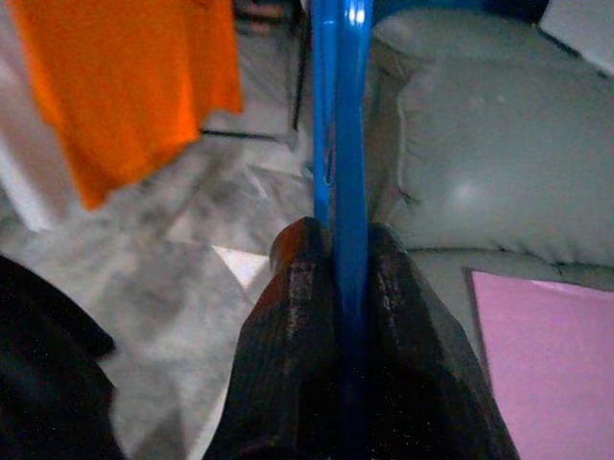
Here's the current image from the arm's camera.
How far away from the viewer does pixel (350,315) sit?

6.6 cm

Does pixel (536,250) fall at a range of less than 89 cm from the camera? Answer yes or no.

Yes

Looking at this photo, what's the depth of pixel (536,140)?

40.8 cm

